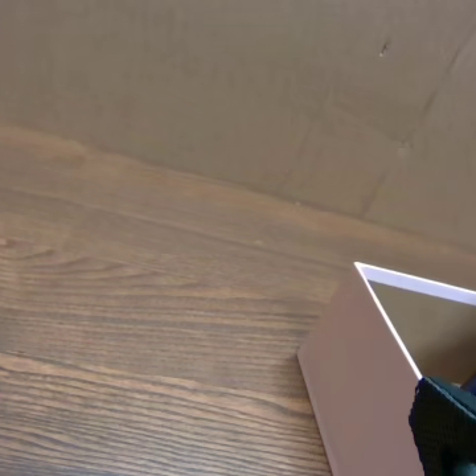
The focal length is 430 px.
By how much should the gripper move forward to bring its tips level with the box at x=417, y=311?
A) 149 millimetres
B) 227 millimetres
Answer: B
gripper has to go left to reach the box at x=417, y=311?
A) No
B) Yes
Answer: A
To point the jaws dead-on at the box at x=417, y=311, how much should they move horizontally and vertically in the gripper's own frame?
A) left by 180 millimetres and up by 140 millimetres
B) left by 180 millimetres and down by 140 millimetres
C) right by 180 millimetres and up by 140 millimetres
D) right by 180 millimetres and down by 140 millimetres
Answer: D
